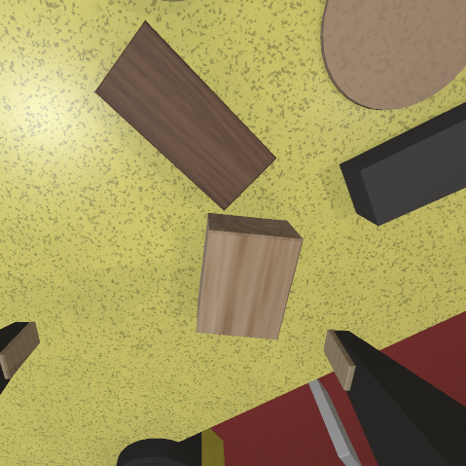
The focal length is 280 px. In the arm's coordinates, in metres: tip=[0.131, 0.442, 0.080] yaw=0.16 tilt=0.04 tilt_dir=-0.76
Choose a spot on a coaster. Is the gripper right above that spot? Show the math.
Coaster: pixel (399, 47)
Where the gripper would land: (191, 228)
Offset right in the picture ≈ 0.115 m
Offset up in the picture ≈ 0.109 m
Picture right, in the arm's axes = (cos(yaw), sin(yaw)) = (cos(0.16), sin(0.16)) = (0.987, 0.159)
Picture up, in the arm's axes = (-sin(yaw), cos(yaw)) = (-0.159, 0.987)
Move = offset right × picture right + offset up × picture up = 0.115 × (0.987, 0.159) + 0.109 × (-0.159, 0.987) = (0.096, 0.126) m
Goal = tip + move = (0.131, 0.442) + (0.096, 0.126) = (0.227, 0.568) m
Length of the move = √(0.096² + 0.126²) = 0.158 m
Lined up (within 0.02 m)? 0.158 ≥ 0.02, so no
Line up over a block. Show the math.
Block: pixel (246, 275)
Where the gripper would land: (191, 228)
Offset right in the picture ≈ 0.035 m
Offset up in the picture ≈ -0.017 m
Picture right, in the arm's axes = (cos(yaw), sin(yaw)) = (cos(0.16), sin(0.16)) = (0.987, 0.159)
Picture up, in the arm's axes = (-sin(yaw), cos(yaw)) = (-0.159, 0.987)
Move = offset right × picture right + offset up × picture up = 0.035 × (0.987, 0.159) + (-0.017) × (-0.159, 0.987) = (0.037, -0.011) m
Goal = tip + move = (0.131, 0.442) + (0.037, -0.011) = (0.168, 0.431) m
Length of the move = √(0.037² + (-0.011)²) = 0.039 m
Lined up before the move (within 0.02 m)? 0.039 ≥ 0.02, so no
